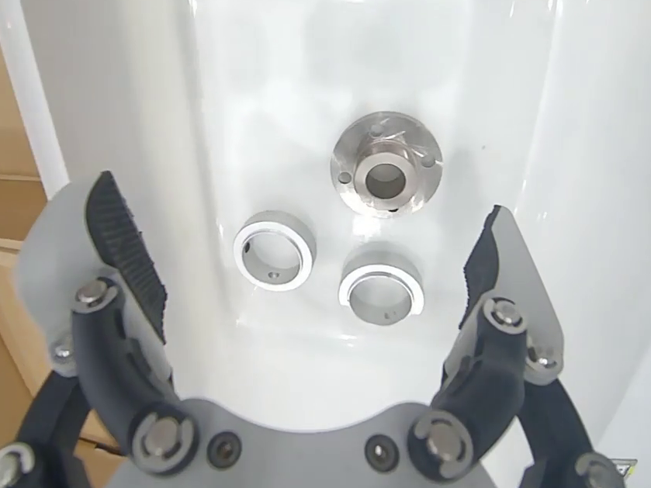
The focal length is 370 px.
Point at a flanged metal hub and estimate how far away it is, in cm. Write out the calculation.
Position in the image: (386, 172)
Opposite edges: (330, 164), (441, 164)
Size in the image = 441 - 330 = 111 px
Actual size ≈ 5.5 cm
Distance = focal length × actual size / size in the image = 370 × 5.5 / 111 = 18.3 cm
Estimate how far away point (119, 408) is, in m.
0.065
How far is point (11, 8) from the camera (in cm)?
10.3
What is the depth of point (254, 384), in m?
0.292
